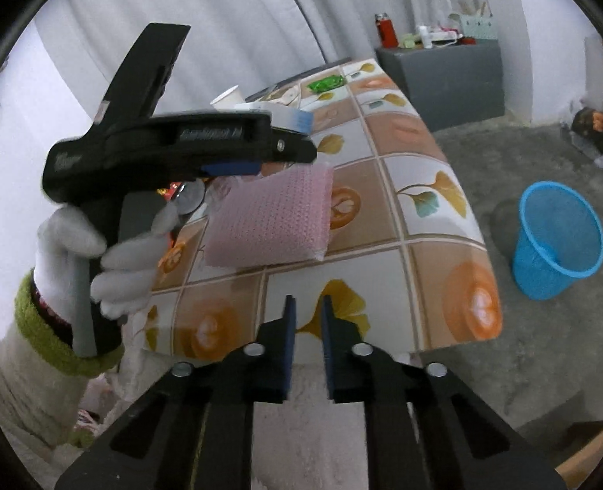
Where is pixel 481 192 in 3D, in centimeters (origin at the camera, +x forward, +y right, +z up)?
(62.7, 60.1, 17.8)

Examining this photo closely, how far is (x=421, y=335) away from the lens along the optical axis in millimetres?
99

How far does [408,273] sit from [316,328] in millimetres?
59

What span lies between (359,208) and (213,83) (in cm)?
135.3

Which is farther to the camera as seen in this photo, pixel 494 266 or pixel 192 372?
pixel 494 266

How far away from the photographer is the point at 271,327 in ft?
0.316

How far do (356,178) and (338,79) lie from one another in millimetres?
322

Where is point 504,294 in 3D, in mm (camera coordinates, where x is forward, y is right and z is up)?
(439, 514, -126)

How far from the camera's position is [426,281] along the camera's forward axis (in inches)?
4.51

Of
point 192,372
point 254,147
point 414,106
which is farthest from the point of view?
point 414,106

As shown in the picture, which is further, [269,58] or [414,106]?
[269,58]

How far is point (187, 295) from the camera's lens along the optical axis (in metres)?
0.194

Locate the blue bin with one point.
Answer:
(558, 239)

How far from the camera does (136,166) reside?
0.073 metres

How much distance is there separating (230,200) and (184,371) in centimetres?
14.3

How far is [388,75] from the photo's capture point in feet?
2.849

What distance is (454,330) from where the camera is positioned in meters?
0.096

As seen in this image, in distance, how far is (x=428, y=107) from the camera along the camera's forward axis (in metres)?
0.814
